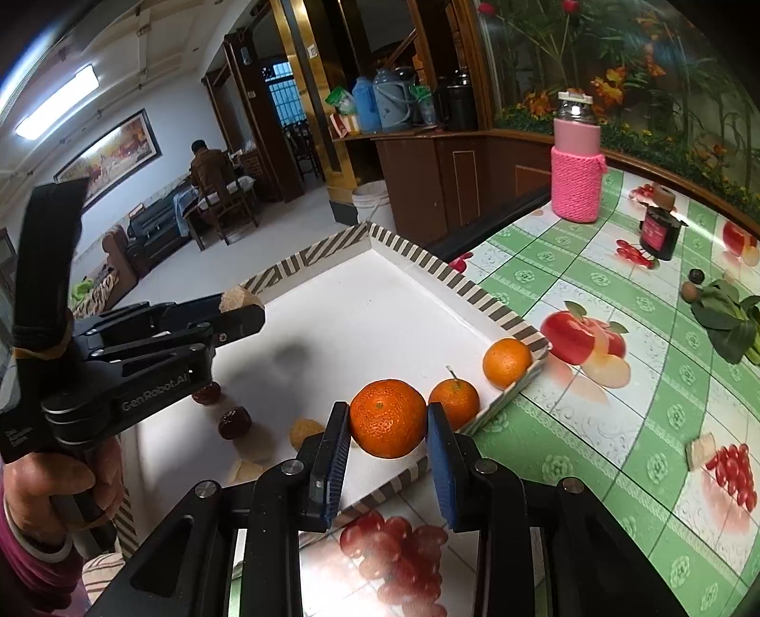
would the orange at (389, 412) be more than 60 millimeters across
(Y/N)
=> N
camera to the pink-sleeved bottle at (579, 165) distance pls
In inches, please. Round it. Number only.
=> 10
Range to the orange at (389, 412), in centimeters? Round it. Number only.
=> 11
